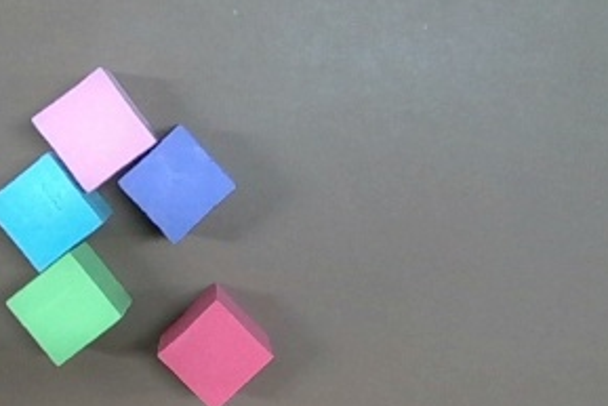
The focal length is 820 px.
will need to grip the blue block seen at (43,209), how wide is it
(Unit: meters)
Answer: 0.059m or so.
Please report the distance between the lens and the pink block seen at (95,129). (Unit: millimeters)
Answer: Around 549mm.
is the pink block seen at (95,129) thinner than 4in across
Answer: Yep
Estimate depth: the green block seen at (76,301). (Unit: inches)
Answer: 22.6in from the camera.
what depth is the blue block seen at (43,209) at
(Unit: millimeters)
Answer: Approximately 562mm.
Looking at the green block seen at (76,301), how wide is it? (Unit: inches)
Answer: That'd be about 2.8in.
